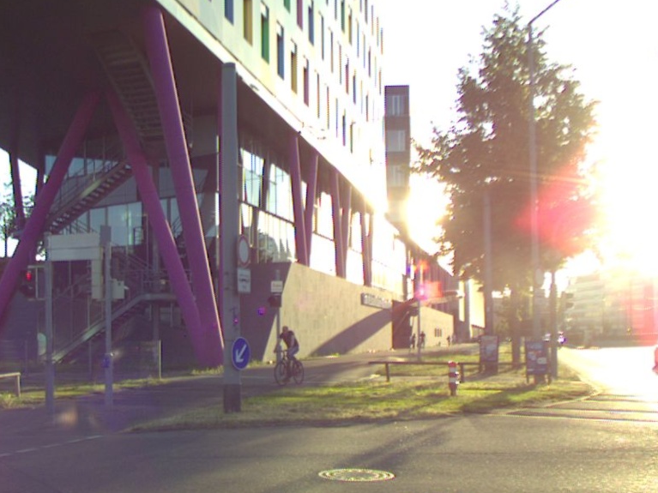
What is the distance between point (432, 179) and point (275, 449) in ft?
82.1

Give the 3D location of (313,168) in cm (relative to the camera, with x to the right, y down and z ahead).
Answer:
(-106, -441, 5133)

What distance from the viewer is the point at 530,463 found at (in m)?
8.92

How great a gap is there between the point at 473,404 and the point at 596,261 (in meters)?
19.3

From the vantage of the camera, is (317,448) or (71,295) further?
(71,295)

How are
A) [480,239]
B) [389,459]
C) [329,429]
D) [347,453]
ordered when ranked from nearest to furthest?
[389,459]
[347,453]
[329,429]
[480,239]

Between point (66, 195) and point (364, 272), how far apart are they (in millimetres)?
34625

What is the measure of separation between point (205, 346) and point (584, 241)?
15.0 m

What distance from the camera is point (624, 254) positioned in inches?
1346

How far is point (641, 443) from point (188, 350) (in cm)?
3107

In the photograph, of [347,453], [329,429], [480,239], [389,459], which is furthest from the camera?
[480,239]

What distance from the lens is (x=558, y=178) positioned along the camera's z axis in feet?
103

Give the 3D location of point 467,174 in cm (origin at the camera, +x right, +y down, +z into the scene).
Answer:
(483, -248, 3334)

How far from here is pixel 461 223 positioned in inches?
1301

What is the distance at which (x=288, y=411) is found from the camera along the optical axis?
15220 mm

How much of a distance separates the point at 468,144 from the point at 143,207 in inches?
518

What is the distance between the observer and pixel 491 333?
103ft

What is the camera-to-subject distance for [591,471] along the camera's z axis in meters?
8.41

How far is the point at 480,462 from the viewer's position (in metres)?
8.97

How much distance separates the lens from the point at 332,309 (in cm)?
5392

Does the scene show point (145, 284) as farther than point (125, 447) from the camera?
Yes

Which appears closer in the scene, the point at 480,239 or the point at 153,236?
the point at 480,239

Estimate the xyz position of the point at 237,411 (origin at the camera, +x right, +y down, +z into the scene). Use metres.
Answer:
(-1.65, 2.90, 15.46)
